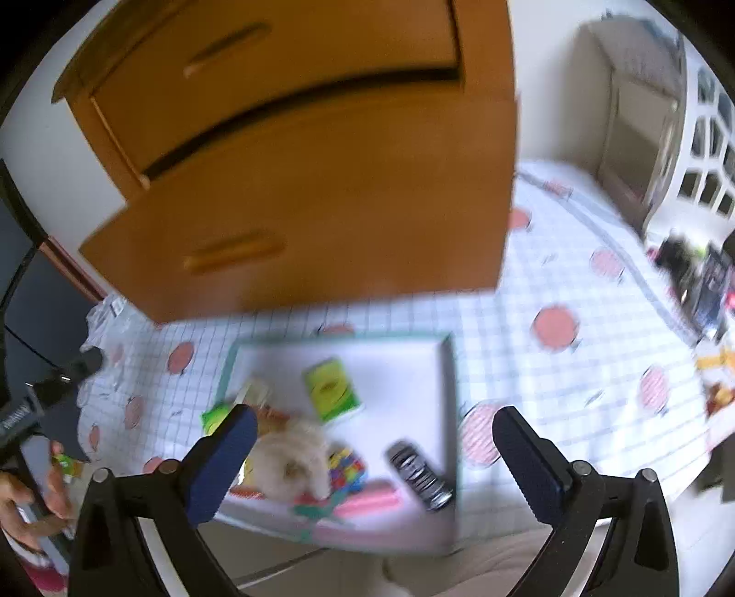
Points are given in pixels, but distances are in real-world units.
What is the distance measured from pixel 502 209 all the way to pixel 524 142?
0.58m

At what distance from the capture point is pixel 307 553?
0.24 m

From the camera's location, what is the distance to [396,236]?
0.17m

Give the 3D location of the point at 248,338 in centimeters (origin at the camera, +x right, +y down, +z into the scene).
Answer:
(-19.4, 2.5, 41.0)

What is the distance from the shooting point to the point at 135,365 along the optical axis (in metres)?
0.45

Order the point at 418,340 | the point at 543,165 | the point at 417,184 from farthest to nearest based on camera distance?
the point at 543,165
the point at 418,340
the point at 417,184

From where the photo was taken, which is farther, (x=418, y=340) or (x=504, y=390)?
(x=418, y=340)

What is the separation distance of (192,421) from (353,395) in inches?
11.10

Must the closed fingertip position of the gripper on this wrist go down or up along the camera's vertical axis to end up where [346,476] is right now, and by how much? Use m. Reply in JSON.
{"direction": "down", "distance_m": 0.122}

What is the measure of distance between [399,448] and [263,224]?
9.93 inches

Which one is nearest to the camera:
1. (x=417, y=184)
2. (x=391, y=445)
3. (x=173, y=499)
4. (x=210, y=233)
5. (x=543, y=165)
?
(x=173, y=499)

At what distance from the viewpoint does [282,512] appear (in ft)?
0.90

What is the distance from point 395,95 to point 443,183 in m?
0.06

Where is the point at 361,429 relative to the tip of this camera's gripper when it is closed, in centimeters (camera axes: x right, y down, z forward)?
(-1.5, 8.3, 17.5)

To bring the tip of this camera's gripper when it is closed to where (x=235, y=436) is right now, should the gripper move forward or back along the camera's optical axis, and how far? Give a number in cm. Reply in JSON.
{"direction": "back", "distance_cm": 4.1}

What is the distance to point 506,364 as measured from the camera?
303mm

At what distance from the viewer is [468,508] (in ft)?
0.76

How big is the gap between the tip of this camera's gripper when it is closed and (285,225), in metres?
0.12

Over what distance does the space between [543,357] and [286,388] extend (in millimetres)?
324

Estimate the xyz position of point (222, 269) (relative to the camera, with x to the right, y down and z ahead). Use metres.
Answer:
(-0.123, -0.044, 0.205)

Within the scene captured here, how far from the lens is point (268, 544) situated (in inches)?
9.91

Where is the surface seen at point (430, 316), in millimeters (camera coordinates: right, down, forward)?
(73, -8, 360)

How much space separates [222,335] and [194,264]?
26.1 cm

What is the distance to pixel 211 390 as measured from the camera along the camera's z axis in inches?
15.18

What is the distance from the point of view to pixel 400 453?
279 mm

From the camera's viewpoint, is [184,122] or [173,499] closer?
[173,499]

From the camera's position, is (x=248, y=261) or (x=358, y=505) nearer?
(x=248, y=261)
